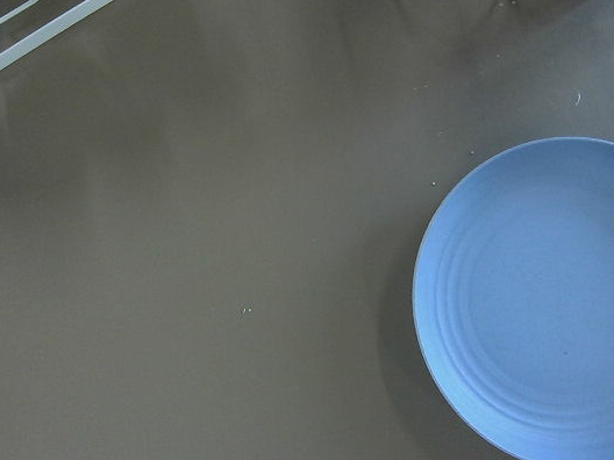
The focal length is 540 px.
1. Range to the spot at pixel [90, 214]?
Looks like 39.6 cm.
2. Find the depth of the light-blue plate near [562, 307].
Close to 38.8 cm.
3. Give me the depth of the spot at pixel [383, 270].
Roughly 39.2 cm from the viewpoint.
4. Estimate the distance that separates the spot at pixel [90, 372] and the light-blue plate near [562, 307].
34.1 cm
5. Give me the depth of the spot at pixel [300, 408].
Maybe 38.0 cm.
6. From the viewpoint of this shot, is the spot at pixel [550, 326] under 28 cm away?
No
